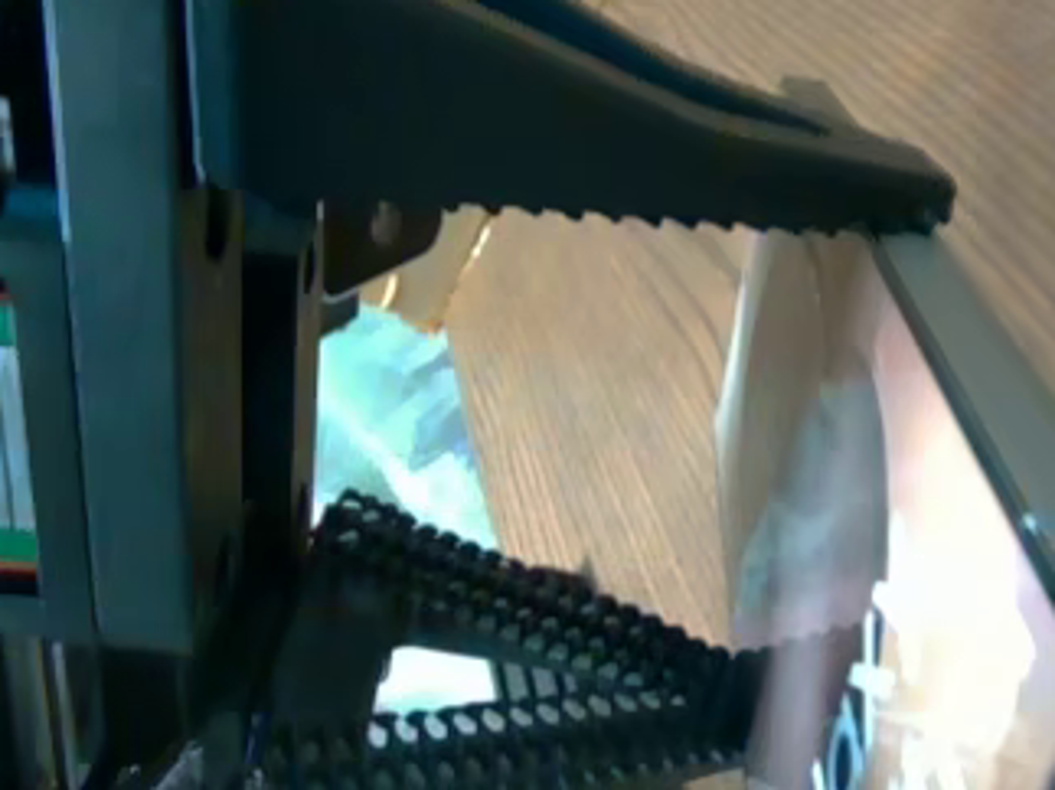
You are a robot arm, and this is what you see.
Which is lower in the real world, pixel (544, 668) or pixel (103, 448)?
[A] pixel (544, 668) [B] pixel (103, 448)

A

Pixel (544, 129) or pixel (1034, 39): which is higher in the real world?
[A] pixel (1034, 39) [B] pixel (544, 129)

B

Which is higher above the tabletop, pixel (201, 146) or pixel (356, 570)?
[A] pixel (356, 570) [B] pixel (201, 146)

B

